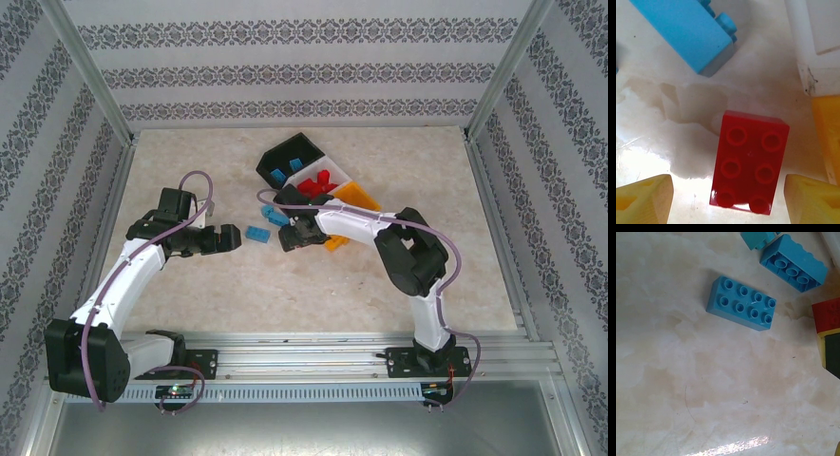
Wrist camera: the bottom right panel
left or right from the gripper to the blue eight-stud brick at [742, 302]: Right.
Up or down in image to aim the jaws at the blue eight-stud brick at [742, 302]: Up.
